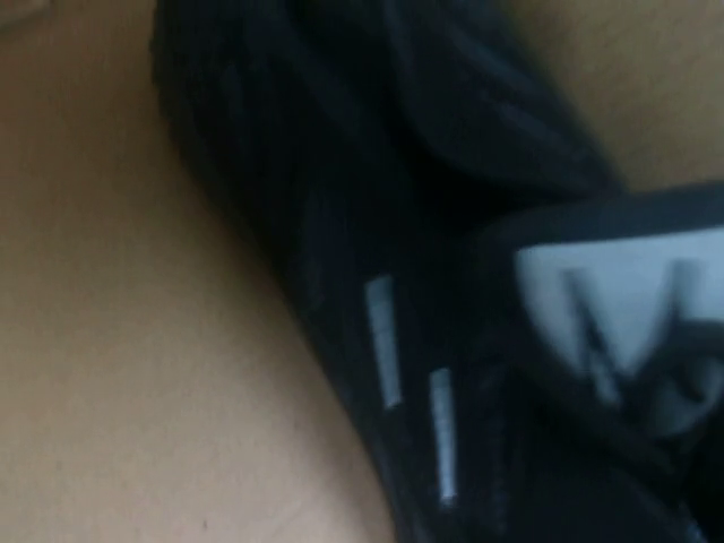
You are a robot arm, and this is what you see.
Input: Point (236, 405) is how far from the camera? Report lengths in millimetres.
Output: 192 millimetres
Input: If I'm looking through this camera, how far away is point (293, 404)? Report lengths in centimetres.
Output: 19.7 centimetres
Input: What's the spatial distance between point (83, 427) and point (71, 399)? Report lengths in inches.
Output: 0.3 inches
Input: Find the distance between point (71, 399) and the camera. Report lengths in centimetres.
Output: 17.5 centimetres
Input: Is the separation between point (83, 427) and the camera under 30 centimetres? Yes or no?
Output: Yes
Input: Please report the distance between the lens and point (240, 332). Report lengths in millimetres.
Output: 196 millimetres
